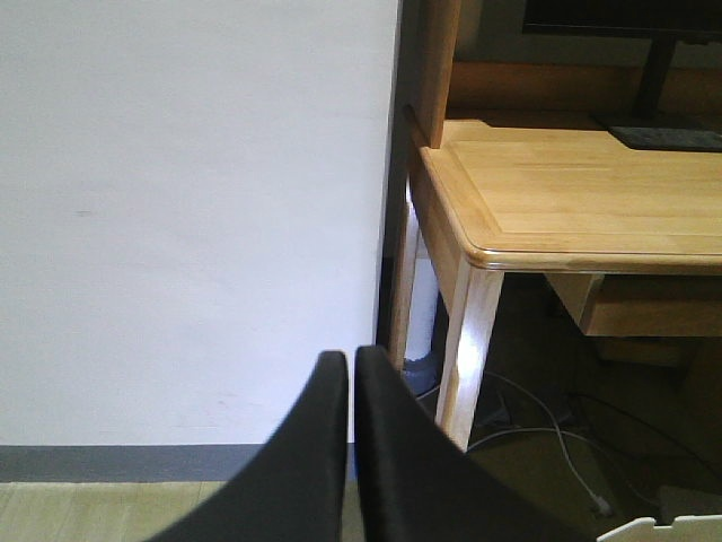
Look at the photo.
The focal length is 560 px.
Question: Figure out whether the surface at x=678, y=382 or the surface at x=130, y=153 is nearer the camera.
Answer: the surface at x=130, y=153

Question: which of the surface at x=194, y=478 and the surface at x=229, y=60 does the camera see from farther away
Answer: the surface at x=194, y=478

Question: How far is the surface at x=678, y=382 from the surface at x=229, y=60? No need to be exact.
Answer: 1386 mm

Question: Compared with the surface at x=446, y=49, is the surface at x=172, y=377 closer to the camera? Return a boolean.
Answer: false

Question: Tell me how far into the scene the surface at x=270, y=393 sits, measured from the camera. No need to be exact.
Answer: 1029 mm

